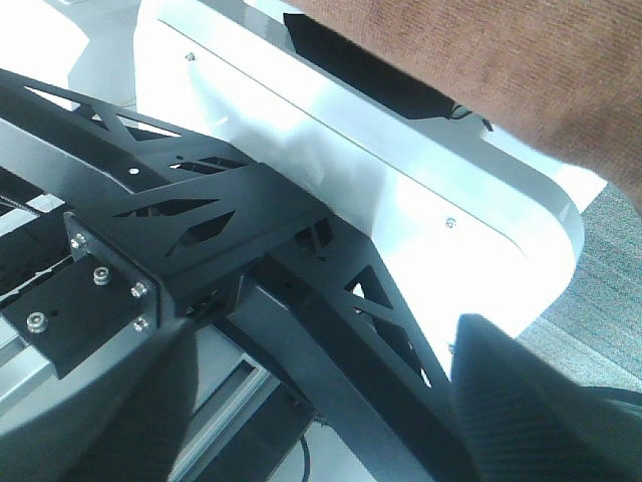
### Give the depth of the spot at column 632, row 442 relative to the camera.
Estimated at 2.8 in.

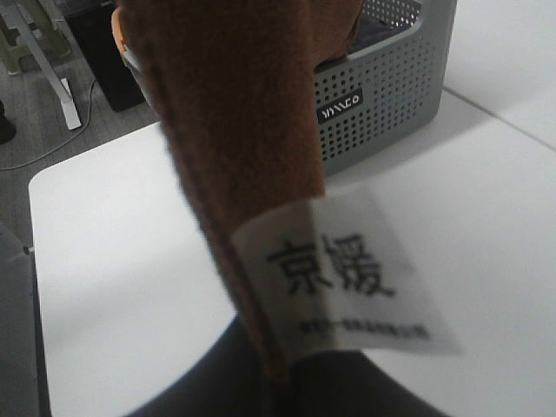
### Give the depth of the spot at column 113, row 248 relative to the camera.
Estimated at 18.7 in.

